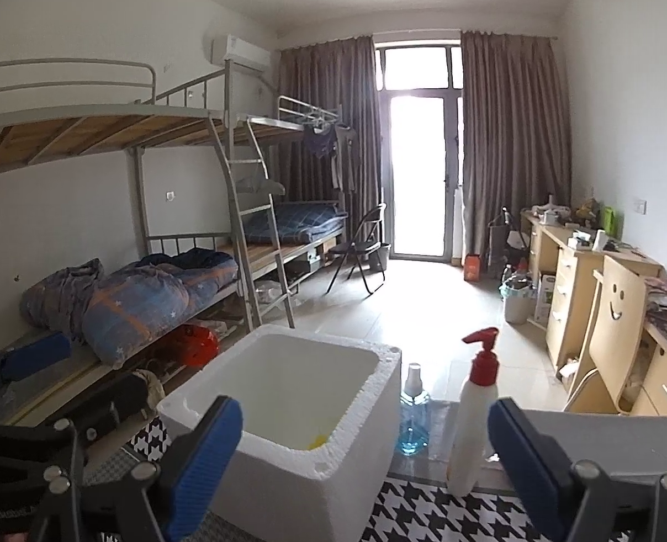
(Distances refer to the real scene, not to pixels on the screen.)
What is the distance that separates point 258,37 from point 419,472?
4.300 metres

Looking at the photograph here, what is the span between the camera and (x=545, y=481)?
63 millimetres

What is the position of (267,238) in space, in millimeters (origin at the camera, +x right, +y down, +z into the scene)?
(-614, -310, 3107)

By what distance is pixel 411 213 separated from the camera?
3.833 m

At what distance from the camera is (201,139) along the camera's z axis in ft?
8.639

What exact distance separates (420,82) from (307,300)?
275.5 cm

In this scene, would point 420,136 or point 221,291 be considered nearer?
point 221,291

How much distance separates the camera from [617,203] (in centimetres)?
175.4

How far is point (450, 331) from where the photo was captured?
7.301ft

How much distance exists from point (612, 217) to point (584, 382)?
1.440m

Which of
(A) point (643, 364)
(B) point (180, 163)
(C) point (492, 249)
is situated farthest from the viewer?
(C) point (492, 249)

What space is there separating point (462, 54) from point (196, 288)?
11.347 feet

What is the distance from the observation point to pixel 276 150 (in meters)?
4.002

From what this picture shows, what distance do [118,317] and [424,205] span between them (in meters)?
3.348

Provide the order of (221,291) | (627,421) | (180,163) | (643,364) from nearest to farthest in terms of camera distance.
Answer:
(627,421)
(643,364)
(221,291)
(180,163)

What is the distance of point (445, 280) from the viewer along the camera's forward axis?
3230mm

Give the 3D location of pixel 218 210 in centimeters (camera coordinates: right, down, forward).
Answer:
(-116.4, -62.5, 325.8)

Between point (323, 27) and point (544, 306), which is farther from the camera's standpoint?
point (323, 27)

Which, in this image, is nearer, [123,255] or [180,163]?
[123,255]

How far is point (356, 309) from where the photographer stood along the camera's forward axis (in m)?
2.674

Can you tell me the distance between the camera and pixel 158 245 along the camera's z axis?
2478 mm

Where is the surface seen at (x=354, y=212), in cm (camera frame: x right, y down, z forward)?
(23.4, -66.9, 380.7)

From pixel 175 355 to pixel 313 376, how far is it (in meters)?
1.749
